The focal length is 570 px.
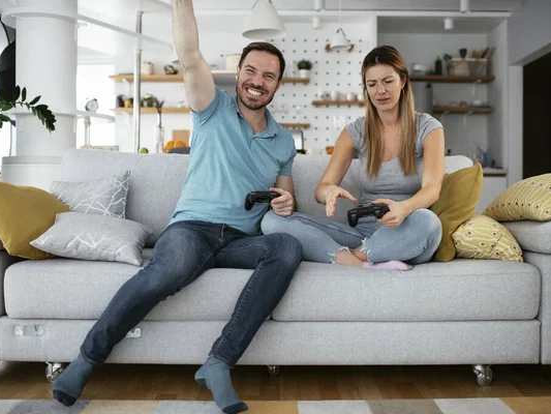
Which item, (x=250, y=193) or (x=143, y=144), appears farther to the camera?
(x=143, y=144)

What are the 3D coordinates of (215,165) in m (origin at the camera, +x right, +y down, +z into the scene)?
(-0.21, -0.15, 2.02)

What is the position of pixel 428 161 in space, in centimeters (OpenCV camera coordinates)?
(57, -17, 209)

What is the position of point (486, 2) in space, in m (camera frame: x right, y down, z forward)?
(2.32, -2.25, 6.24)

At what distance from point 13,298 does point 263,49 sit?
121 centimetres

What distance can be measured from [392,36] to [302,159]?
5.13 meters

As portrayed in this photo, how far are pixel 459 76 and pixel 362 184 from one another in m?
4.98

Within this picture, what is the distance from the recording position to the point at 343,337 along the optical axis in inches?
71.6

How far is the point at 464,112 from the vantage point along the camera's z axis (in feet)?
22.3

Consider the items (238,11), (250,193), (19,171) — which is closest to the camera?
(250,193)

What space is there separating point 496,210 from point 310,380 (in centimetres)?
94

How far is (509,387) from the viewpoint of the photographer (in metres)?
1.88

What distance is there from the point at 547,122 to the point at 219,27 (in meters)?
6.41

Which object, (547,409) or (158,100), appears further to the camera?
(158,100)

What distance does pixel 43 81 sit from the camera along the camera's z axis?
381 centimetres

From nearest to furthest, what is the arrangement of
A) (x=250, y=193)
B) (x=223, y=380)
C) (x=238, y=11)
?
(x=223, y=380), (x=250, y=193), (x=238, y=11)

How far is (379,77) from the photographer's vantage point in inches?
84.4

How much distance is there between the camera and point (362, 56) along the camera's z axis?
6679 mm

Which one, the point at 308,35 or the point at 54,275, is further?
the point at 308,35

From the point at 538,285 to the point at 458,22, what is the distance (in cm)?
548

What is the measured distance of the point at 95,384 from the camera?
6.10ft

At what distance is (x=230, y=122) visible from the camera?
2.05 m

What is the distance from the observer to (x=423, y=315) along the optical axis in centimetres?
182
